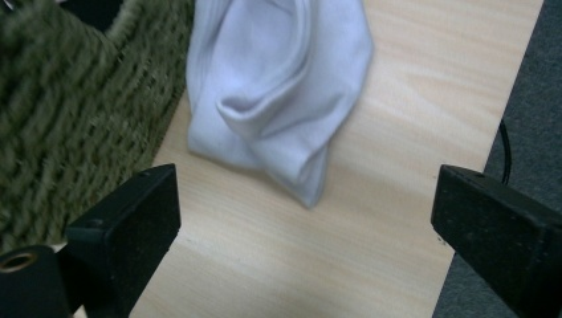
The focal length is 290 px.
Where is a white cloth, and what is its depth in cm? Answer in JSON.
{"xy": [280, 53], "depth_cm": 18.2}
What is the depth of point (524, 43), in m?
0.17
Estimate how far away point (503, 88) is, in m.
0.17
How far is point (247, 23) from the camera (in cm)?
17.5
